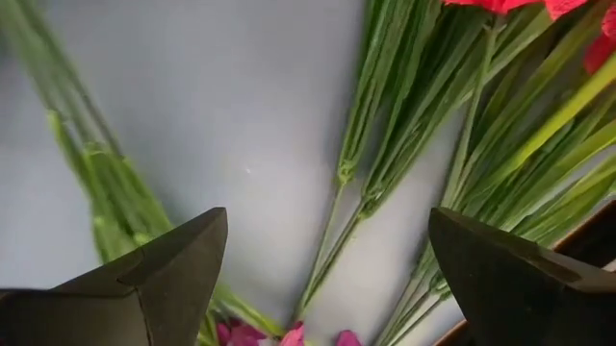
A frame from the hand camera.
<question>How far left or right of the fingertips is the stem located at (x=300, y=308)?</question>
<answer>14 millimeters to the left.</answer>
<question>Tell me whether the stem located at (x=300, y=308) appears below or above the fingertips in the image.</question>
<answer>Below.</answer>
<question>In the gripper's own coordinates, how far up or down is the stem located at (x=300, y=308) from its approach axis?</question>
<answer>80 millimeters down.</answer>
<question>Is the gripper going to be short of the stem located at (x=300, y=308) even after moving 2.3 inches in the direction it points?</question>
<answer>Nope.</answer>
